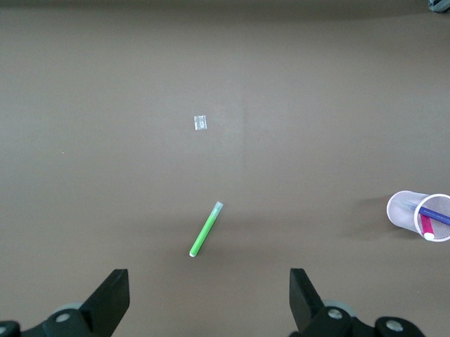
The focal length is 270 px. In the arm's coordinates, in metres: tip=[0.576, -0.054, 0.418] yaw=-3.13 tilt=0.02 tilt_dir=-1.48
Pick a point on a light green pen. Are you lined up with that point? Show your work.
Light green pen: pixel (204, 233)
Going straight down, the gripper lands at: (223, 187)
Error right in the picture ≈ -0.043 m
Error up in the picture ≈ -0.098 m
Picture right, in the arm's axes = (cos(yaw), sin(yaw)) = (cos(-3.13), sin(-3.13)) = (-1.000, -0.012)
Picture up, in the arm's axes = (-sin(yaw), cos(yaw)) = (0.012, -1.000)
Move = error right × picture right + error up × picture up = -0.043 × (-1.000, -0.012) + (-0.098) × (0.012, -1.000) = (0.042, 0.099) m
Target = tip + move = (0.576, -0.054) + (0.042, 0.099) = (0.618, 0.045) m
Distance to move = √(0.042² + 0.099²) = 0.108 m
Lined up (within 0.02 m)? 0.108 ≥ 0.02, so no
